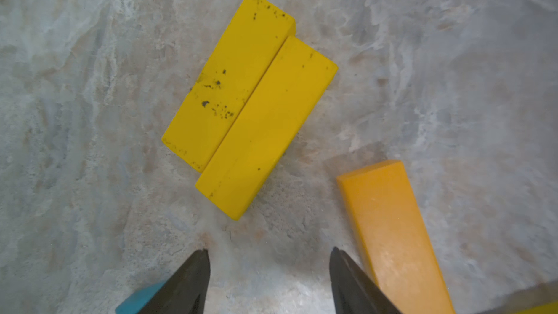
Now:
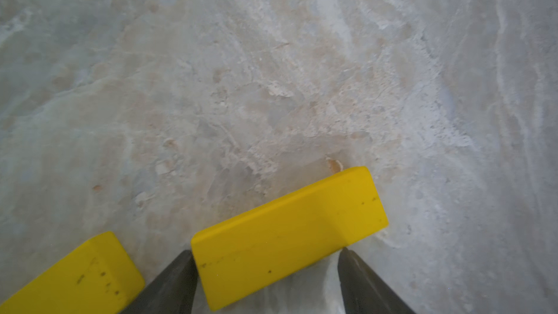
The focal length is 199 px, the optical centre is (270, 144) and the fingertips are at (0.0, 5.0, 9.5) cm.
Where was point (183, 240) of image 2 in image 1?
[316, 3]
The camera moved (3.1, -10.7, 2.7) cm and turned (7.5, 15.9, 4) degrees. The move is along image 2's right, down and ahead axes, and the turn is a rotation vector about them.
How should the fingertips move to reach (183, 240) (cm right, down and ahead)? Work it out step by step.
Same point in image 1: (316, 3)
Lens distortion: small
With the camera's turn undone = (316, 3) rotated by (-7.5, -15.9, -4) degrees = (250, 40)
Disparity in y = 40 - 240 = -200 px
Pixels from centre = 40 - 144 = -104 px
Depth = (focal length * move down - pixels from centre * move ahead) / disparity = (199 * (-10.7) - (-104) * 2.7) / (-200) = (-2129.3 - (-280.8)) / (-200) = -1848.5 / (-200) = 9.2 cm
Right of the camera ≈ -4.0 cm
Down from the camera ≈ 4.1 cm
From the fingertips = (right, down, depth) - fingertips = (-4.0, 4.1, 9.2) - (0.0, 5.0, 9.5) = (-4.0, -0.9, -0.3) cm
Would the fingertips close on that exact spot? maybe
